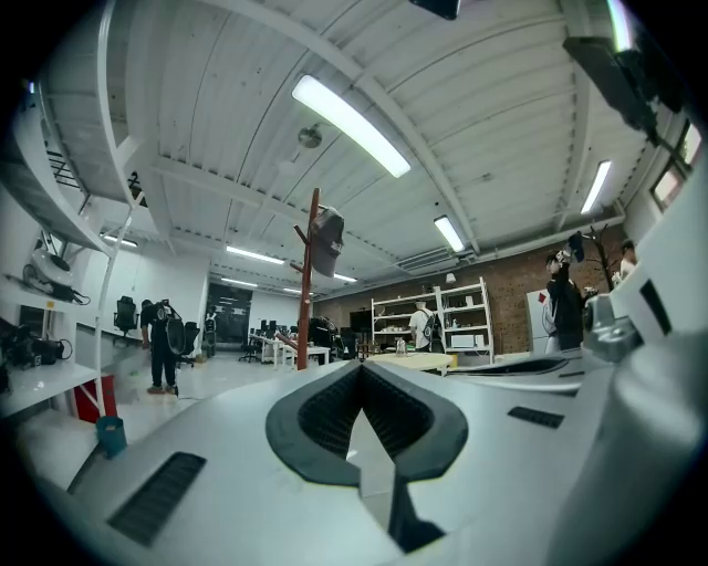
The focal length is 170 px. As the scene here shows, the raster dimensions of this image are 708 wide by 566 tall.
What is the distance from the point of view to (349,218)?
7.146 ft

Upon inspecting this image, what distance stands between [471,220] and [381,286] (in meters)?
2.641

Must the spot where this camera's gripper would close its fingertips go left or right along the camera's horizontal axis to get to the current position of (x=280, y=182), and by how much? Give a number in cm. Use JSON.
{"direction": "left", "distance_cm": 81.7}

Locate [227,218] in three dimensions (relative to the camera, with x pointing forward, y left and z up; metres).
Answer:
(2.008, 1.892, 0.962)

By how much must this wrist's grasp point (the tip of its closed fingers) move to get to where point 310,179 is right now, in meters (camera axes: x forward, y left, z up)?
(1.418, 0.476, 1.129)

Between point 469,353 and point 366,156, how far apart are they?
130.46 inches

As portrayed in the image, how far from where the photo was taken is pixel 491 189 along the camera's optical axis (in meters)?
1.446

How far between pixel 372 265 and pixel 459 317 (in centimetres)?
214.0

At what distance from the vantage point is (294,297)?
4.340 meters

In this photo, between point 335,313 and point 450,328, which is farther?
point 335,313

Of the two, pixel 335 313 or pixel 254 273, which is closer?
pixel 254 273

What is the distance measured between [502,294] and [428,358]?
89.77 inches

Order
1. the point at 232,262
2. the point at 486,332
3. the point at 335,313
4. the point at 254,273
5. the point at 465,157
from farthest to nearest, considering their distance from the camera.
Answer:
the point at 335,313 > the point at 254,273 > the point at 232,262 > the point at 486,332 > the point at 465,157

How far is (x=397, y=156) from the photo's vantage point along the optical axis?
101.0cm

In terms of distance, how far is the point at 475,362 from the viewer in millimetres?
2363

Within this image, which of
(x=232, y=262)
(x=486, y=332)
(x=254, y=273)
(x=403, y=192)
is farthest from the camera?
(x=254, y=273)

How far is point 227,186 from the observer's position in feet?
4.480

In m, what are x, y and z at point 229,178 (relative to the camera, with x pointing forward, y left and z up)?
(1.377, 1.373, 1.146)

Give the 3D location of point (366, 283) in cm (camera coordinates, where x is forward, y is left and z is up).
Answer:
(425.2, -28.7, -0.7)

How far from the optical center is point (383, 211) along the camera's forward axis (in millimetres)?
2016

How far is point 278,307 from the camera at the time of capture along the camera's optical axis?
4.067m

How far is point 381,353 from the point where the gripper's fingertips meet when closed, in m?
3.718

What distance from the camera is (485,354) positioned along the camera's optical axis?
2.295 meters

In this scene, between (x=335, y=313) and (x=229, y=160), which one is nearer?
(x=229, y=160)

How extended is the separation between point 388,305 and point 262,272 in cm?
323.3

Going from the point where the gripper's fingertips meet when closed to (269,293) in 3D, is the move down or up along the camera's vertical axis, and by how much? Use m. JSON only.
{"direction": "down", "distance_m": 0.212}

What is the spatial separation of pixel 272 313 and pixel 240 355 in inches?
63.30
